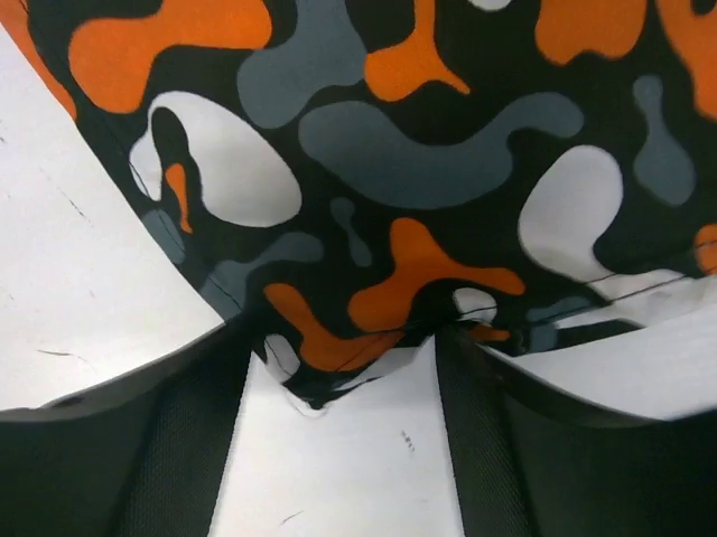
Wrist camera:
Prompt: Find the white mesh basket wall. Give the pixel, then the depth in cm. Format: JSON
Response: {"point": null, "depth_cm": null}

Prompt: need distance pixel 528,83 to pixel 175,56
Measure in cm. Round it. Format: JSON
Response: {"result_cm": 9}

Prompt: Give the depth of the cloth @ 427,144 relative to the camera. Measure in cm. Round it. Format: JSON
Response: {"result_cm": 11}

